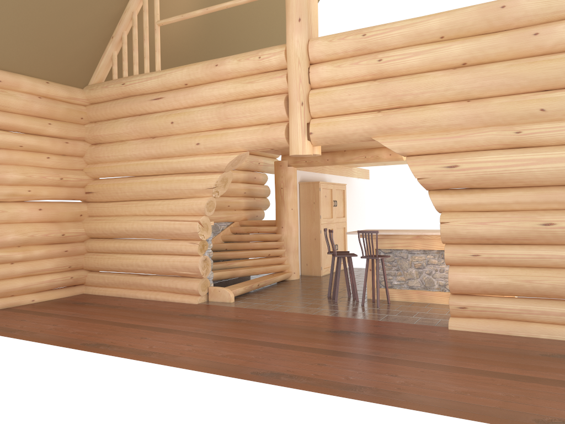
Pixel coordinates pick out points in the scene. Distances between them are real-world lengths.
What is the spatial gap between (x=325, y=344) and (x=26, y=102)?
730cm

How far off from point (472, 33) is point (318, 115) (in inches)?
99.8

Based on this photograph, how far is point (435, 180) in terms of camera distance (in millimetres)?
6925

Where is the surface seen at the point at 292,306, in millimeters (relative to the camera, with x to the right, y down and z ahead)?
(170, 1665, 8612)

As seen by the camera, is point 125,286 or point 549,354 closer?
point 549,354

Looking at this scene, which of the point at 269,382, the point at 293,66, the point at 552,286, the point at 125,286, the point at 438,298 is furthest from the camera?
the point at 125,286

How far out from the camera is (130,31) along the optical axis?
10.5 meters

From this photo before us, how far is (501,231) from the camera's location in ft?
21.4

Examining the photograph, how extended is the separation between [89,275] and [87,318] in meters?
2.78

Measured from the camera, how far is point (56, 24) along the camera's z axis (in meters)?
9.18

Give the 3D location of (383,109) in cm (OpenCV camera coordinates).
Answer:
(154, -156, 747)

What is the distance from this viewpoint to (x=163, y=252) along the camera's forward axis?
9.48 metres

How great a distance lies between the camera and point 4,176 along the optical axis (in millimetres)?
8952

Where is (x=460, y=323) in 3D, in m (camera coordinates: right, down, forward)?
(2.47, 1.54, 6.76)

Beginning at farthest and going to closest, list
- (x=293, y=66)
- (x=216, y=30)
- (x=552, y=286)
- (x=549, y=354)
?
(x=216, y=30) > (x=293, y=66) > (x=552, y=286) > (x=549, y=354)

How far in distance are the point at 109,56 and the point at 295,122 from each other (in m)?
4.91

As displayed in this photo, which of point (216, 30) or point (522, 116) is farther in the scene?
point (216, 30)

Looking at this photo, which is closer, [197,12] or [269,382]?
[269,382]

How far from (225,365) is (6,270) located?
5773 millimetres

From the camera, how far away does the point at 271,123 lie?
8439 mm

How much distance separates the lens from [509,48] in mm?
6550

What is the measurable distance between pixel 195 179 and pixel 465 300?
203 inches

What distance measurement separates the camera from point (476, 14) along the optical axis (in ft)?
21.9
